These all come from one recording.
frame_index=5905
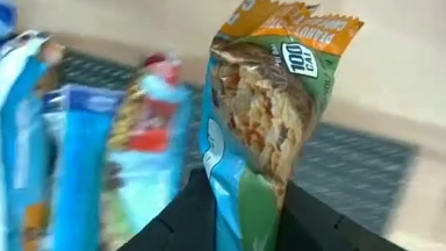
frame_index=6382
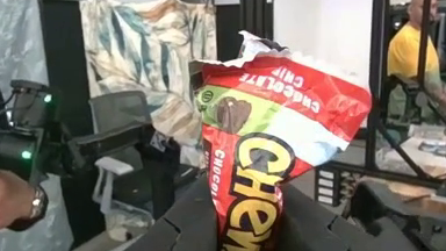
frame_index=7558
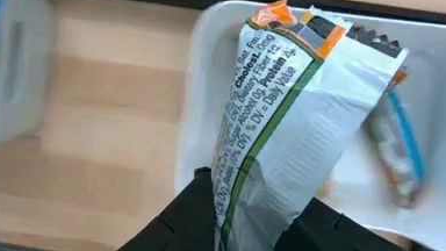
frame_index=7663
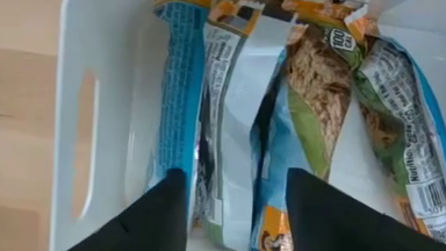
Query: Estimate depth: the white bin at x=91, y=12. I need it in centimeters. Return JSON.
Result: {"value_cm": 11.8}
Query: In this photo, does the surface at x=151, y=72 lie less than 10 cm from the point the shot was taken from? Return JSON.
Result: {"value": false}
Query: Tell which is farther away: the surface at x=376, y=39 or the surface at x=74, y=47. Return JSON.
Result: {"value": "surface at x=376, y=39"}
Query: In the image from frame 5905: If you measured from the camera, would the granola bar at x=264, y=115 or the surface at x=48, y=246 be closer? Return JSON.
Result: {"value": "granola bar at x=264, y=115"}
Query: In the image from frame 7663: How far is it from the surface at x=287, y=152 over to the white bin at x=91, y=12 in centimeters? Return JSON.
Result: {"value_cm": 8.9}
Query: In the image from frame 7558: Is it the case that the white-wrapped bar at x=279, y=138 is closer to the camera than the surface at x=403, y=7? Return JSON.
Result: {"value": true}
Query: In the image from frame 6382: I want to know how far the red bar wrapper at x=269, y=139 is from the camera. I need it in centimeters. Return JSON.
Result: {"value_cm": 8.3}
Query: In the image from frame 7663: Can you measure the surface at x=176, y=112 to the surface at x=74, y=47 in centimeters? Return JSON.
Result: {"value_cm": 5.6}
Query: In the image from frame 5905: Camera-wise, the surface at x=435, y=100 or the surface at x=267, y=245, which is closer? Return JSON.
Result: {"value": "surface at x=267, y=245"}
